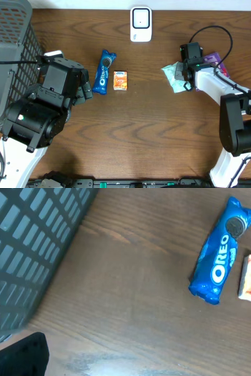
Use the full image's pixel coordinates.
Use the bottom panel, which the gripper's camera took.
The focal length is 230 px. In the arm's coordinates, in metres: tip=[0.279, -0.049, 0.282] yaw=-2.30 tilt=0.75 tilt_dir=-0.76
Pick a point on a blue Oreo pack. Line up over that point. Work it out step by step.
Blue Oreo pack: at (221, 253)
Where the gripper would land: (149, 336)
Error right in the picture ~ 0.115 m
Error up in the picture ~ 0.135 m
Picture right, in the arm's axes = (cos(yaw), sin(yaw)) = (cos(-2.30), sin(-2.30)) = (-0.666, -0.746)
Picture up, in the arm's axes = (-sin(yaw), cos(yaw)) = (0.746, -0.666)
Move = error right * picture right + error up * picture up = 0.115 * (-0.666, -0.746) + 0.135 * (0.746, -0.666) = (0.024, -0.176) m
Target = tip + move = (0.279, -0.049) + (0.024, -0.176) = (0.303, -0.225) m
Distance to move = sqrt(0.024**2 + (-0.176)**2) = 0.178 m
Lined up to begin with (within 0.02 m)? 0.178 >= 0.02, so no
